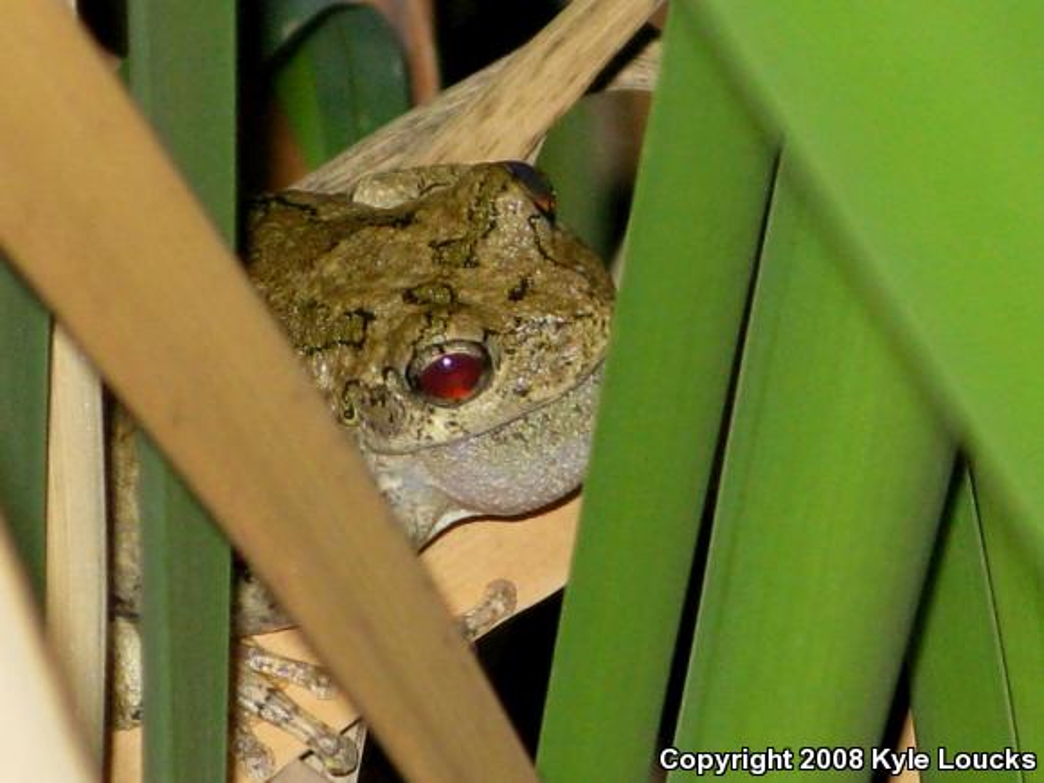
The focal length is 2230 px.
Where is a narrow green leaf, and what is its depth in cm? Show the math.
Location: (812, 521)
Edge pixels: (785, 164), (796, 774)
Apparent size = √((796 - 785)² + (774 - 164)²) = 610 px
Actual size ≈ 3.9 cm
Depth = focal length × actual size / apparent size = 2230 × 3.9 / 610 = 14.3 cm
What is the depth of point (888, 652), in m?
0.146
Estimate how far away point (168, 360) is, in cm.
12.8
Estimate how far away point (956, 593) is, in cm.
15.7
